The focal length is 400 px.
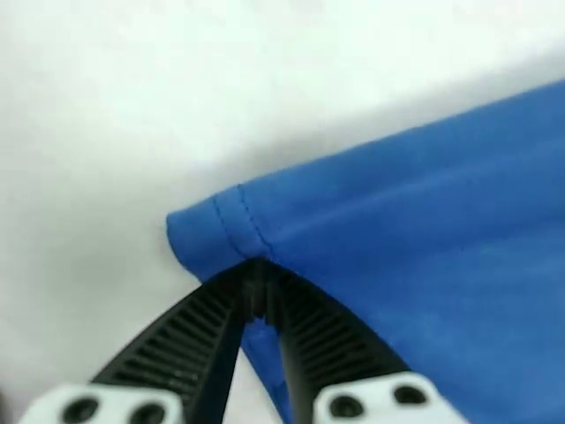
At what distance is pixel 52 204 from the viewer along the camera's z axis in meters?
0.113

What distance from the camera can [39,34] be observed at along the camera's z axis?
100 millimetres

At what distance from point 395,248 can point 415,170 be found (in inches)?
1.02

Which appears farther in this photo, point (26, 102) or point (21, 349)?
point (21, 349)

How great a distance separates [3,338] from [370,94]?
0.456 ft

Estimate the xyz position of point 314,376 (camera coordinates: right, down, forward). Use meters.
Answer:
(0.007, 0.034, 0.082)

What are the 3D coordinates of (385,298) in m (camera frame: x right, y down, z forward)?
(0.034, 0.029, 0.133)

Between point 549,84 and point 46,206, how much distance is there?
0.469 ft

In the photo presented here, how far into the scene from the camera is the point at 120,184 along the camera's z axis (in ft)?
0.368

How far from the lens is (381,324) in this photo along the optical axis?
5.37 inches

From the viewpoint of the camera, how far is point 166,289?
0.410ft

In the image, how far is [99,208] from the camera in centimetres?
11.4

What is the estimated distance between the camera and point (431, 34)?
4.06 inches

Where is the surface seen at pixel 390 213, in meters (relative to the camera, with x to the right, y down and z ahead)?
(0.033, 0.001, 0.122)

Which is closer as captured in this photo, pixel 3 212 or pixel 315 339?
pixel 315 339

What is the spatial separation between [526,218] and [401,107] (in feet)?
0.174

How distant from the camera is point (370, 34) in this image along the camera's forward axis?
10.3 centimetres

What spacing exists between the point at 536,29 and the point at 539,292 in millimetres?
80

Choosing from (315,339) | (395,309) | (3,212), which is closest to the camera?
(315,339)

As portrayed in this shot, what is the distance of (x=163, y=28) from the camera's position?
10.0 cm

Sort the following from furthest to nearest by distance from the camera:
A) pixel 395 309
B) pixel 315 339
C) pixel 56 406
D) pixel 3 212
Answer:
pixel 395 309
pixel 3 212
pixel 315 339
pixel 56 406

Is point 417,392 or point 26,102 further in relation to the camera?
point 26,102
